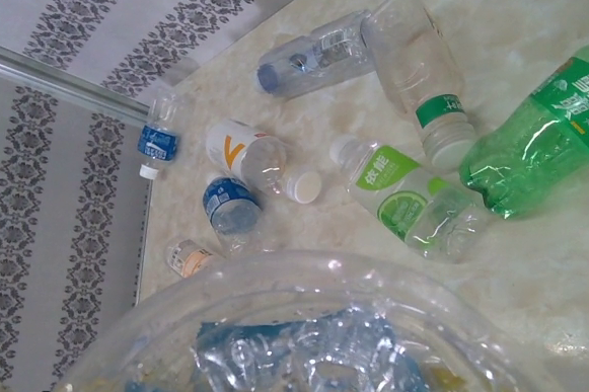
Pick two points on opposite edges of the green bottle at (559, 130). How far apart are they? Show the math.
Real span ≈ 5.6 cm
Endpoints: (529, 96), (588, 163)
Span in the image = sqrt((588 - 529)^2 + (163 - 96)^2) = 89 px
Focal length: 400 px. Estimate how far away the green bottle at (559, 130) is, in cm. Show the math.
Depth = focal length * real span / span in the image = 400 * 5.6 / 89 = 25.2 cm
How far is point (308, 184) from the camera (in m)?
0.433
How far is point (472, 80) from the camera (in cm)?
34.8
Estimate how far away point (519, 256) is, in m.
0.301
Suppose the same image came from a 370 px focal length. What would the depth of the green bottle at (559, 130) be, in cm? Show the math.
Depth = focal length * real span / span in the image = 370 * 5.6 / 89 = 23.3 cm
